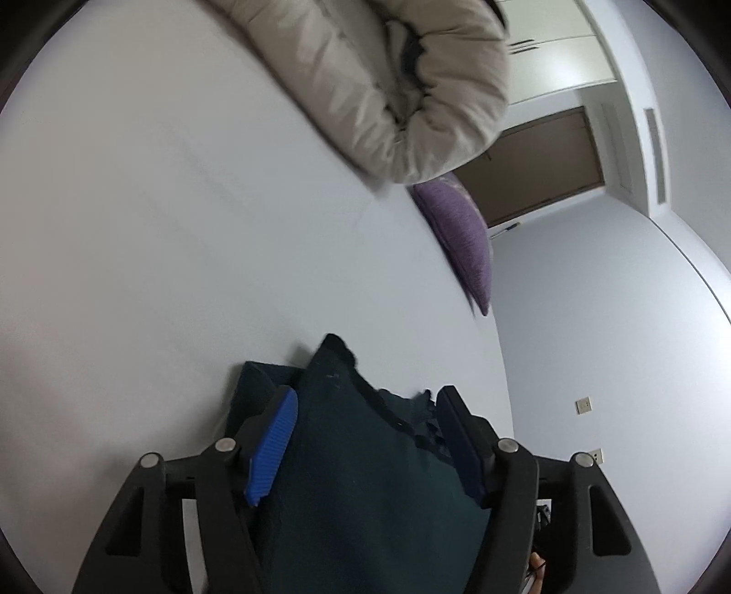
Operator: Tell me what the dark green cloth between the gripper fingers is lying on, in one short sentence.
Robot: The dark green cloth is lying on a white sheet.
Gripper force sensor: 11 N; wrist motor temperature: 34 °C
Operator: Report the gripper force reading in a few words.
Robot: 11 N
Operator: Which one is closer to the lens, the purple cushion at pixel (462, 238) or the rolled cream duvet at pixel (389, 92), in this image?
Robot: rolled cream duvet
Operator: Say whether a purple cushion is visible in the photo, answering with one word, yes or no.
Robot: Yes
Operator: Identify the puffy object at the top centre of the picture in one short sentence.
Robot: It is a rolled cream duvet.
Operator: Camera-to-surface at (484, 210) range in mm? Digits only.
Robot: 2562
